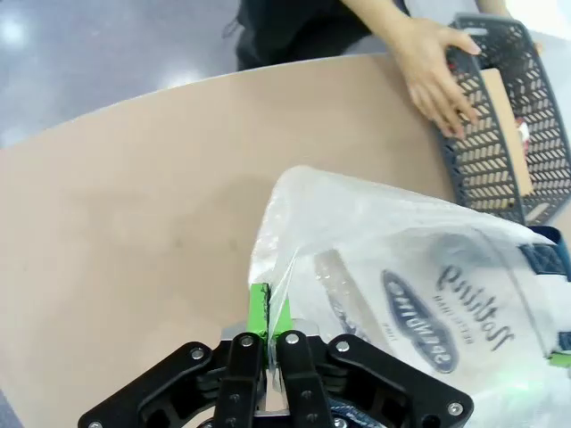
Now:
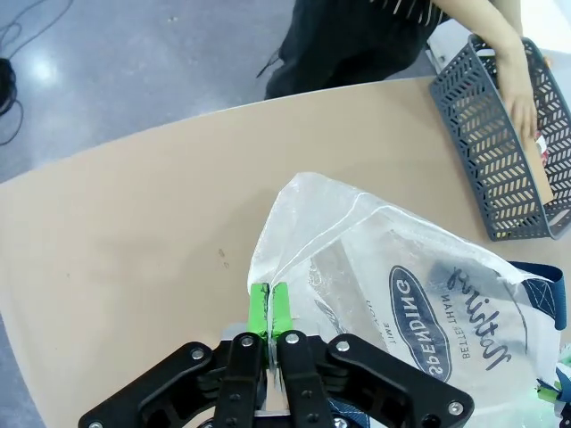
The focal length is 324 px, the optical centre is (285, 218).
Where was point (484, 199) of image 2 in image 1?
[459, 186]
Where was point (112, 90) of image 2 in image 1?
[78, 54]
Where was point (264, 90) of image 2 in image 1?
[233, 53]
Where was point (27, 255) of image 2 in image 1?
out of view
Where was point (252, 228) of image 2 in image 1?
[212, 215]
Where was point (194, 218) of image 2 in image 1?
[150, 204]
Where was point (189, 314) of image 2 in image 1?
[149, 306]
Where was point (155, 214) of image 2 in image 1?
[110, 201]
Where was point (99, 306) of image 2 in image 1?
[58, 299]
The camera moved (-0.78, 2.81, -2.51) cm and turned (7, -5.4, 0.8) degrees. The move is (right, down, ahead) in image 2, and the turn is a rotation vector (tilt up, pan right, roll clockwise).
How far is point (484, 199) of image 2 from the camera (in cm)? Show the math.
Match in image 1: (459, 186)
Lens distortion: too large to triangulate
Depth ≈ 40.7 cm
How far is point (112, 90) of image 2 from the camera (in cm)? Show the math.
Match in image 1: (78, 54)
Lens distortion: too large to triangulate
Depth ≈ 125.3 cm
